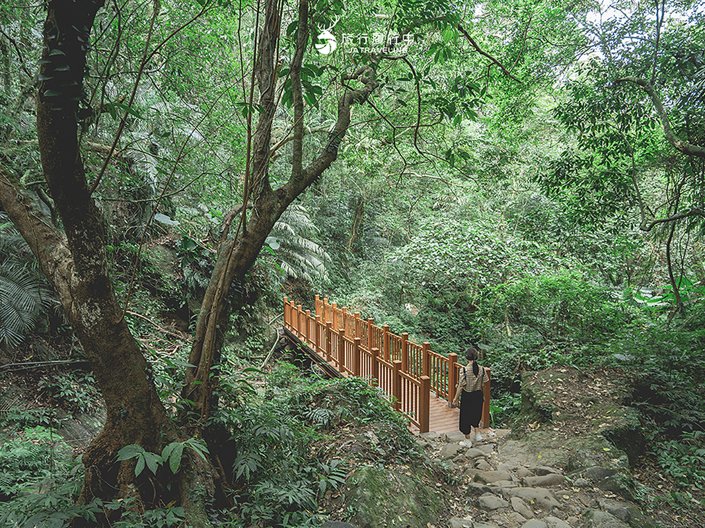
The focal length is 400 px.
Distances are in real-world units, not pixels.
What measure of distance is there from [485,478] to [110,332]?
389 centimetres

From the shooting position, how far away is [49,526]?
2025 mm

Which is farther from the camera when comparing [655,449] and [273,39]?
[655,449]

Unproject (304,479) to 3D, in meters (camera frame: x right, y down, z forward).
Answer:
(-0.38, 1.74, 3.21)

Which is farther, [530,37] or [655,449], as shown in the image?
[530,37]

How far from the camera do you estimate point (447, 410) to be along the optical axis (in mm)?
6469

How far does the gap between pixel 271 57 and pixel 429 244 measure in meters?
7.83

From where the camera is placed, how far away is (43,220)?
257 centimetres

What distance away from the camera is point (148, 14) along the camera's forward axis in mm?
5585

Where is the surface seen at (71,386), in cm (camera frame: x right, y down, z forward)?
(-382, 167, 551)

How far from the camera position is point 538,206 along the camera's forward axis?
1163 cm

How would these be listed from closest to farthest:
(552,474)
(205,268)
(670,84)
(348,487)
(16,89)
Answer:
(348,487) < (552,474) < (16,89) < (670,84) < (205,268)

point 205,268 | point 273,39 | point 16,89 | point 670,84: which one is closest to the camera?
point 273,39

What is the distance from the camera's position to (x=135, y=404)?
2421mm

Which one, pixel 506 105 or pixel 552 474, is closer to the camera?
pixel 552 474

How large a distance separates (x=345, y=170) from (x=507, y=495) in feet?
41.3

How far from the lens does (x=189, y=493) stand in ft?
8.25

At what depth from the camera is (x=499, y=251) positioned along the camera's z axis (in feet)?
30.8

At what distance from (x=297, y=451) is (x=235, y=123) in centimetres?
498

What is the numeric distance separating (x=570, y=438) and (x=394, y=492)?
2786 millimetres

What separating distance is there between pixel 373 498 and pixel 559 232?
830cm

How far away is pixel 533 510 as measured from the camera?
11.7ft

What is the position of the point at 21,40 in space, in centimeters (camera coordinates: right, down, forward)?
(-338, -228, 415)
